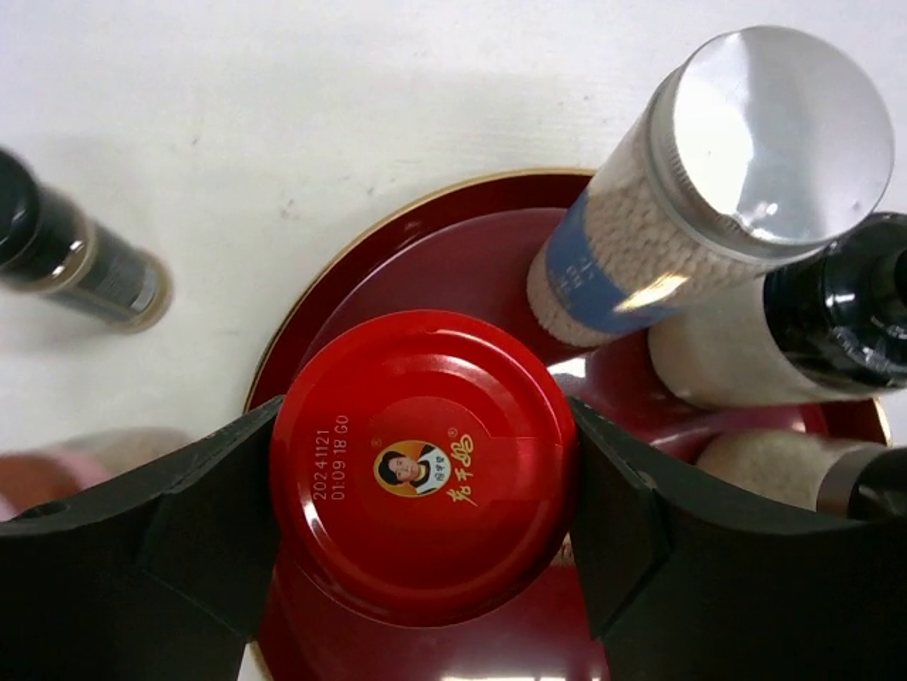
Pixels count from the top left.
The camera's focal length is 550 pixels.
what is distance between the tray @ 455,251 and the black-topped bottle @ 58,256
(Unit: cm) Estimated: 16.5cm.
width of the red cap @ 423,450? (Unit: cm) 6.3cm
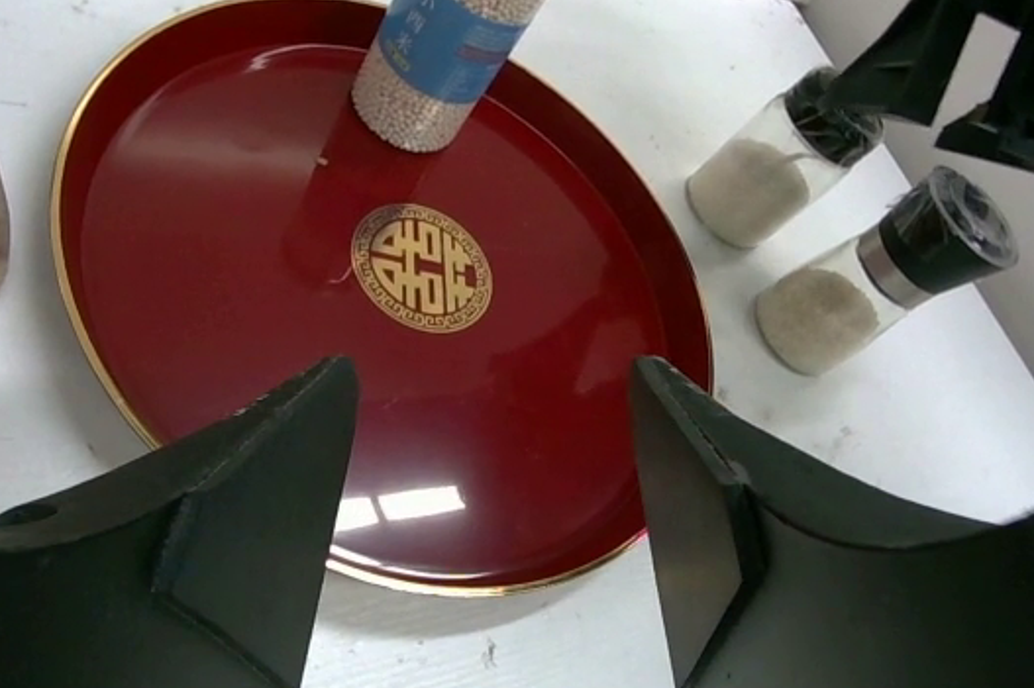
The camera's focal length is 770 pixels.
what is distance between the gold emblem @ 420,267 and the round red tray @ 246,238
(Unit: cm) Estimated: 7.8cm.
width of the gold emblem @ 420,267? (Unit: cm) 6.9cm
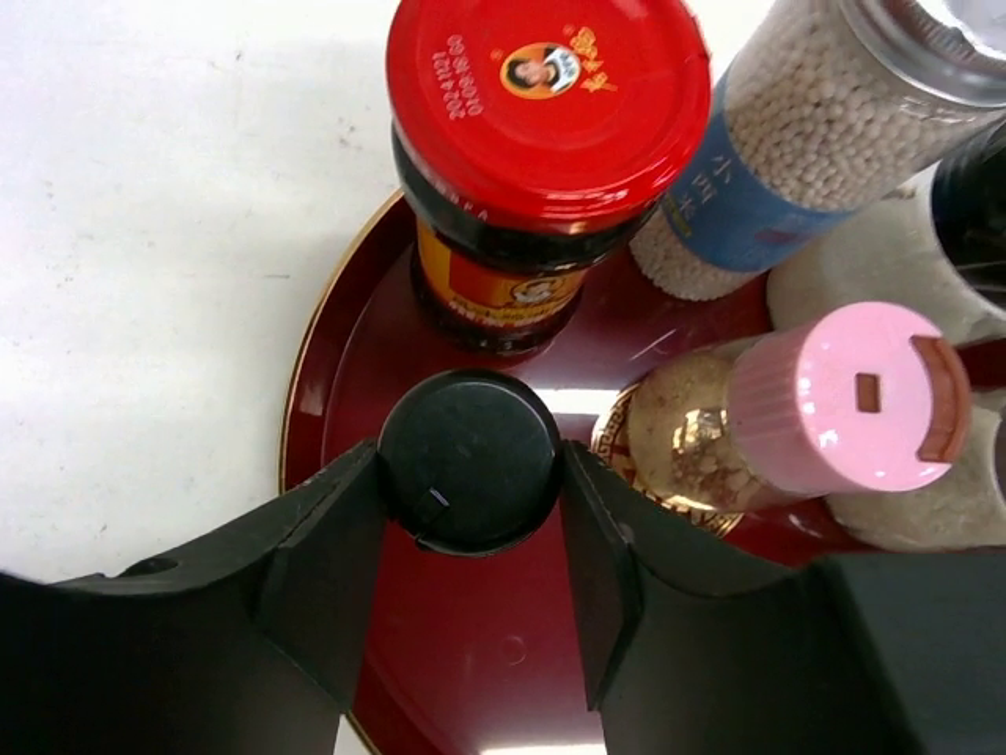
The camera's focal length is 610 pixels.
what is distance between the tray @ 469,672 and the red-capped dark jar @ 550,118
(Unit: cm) Estimated: 19.4cm.
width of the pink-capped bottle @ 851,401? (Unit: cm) 4.5cm
